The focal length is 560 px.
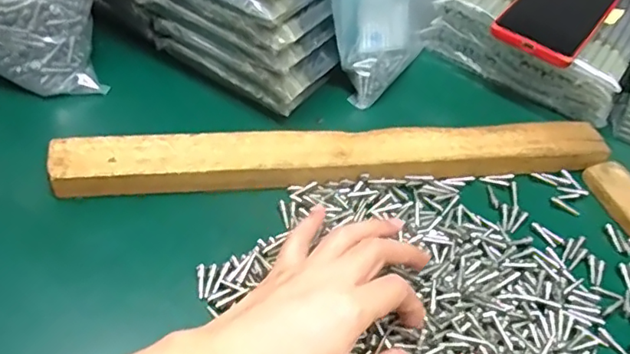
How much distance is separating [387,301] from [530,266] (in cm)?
14.7

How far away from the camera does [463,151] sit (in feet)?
1.499

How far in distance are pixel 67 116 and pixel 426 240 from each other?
0.335 metres

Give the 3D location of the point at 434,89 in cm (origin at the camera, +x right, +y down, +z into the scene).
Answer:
(12.6, -9.2, 58.2)

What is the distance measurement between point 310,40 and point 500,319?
0.267m

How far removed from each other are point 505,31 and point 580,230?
180 millimetres

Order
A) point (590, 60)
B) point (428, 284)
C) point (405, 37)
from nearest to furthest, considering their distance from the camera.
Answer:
point (428, 284) < point (590, 60) < point (405, 37)

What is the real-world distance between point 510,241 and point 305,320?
205mm

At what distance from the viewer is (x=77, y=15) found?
456mm

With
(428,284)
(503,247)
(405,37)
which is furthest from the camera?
(405,37)

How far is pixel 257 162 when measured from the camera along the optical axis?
0.425 metres

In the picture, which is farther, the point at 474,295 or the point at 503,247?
the point at 503,247

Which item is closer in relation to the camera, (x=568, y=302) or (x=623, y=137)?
(x=568, y=302)

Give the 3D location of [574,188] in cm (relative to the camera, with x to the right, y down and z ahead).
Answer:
(22.0, 0.9, 47.1)

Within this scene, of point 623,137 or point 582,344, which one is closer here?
point 582,344

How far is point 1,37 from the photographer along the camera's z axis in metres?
0.434

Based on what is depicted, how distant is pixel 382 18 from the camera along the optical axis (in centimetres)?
51.2

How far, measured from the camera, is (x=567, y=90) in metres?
0.513

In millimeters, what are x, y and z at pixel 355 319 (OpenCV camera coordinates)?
(21, 76, 296)

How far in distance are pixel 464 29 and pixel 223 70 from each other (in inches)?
9.32

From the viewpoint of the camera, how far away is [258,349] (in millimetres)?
287

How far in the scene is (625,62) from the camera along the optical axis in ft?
1.623

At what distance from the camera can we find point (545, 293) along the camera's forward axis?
39.8 cm
